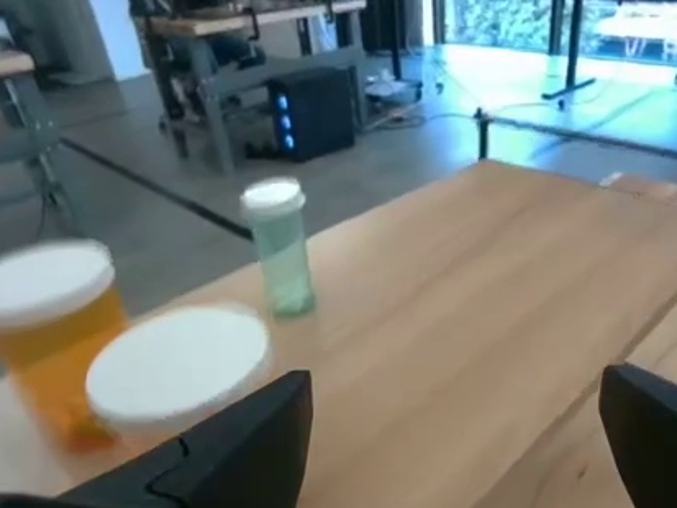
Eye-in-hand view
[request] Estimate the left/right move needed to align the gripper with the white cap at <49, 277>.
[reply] left 129mm
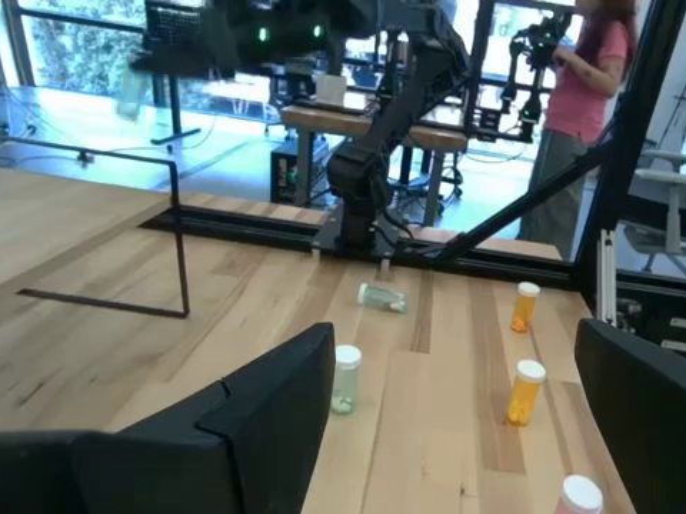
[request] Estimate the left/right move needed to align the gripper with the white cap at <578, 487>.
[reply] right 102mm
